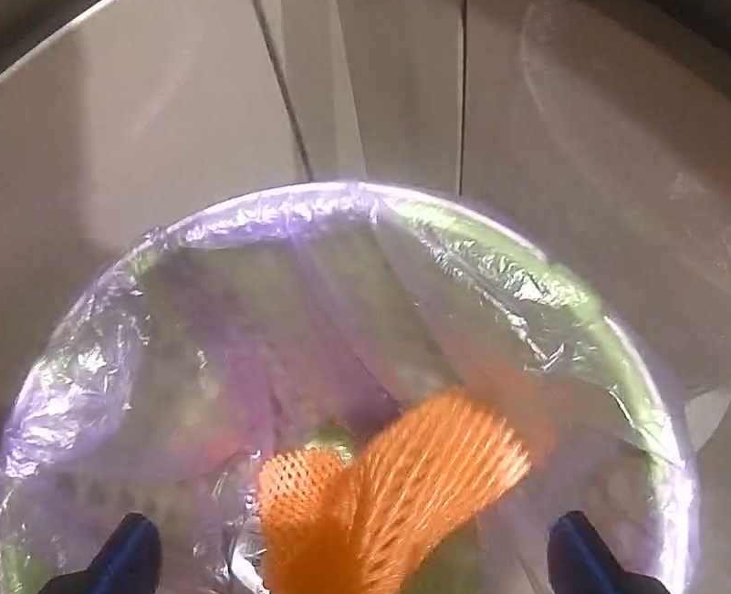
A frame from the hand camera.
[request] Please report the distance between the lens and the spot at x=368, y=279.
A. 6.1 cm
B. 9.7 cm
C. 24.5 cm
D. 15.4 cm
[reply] C
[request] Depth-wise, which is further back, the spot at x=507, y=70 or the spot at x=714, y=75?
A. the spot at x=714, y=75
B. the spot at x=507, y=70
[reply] B
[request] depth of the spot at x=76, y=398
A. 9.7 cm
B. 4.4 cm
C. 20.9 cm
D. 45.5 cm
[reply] C
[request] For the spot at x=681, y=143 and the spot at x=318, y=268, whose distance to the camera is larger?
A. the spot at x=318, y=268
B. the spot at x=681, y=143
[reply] A
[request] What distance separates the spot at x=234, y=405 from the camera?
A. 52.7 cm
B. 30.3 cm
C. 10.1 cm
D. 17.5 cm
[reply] B
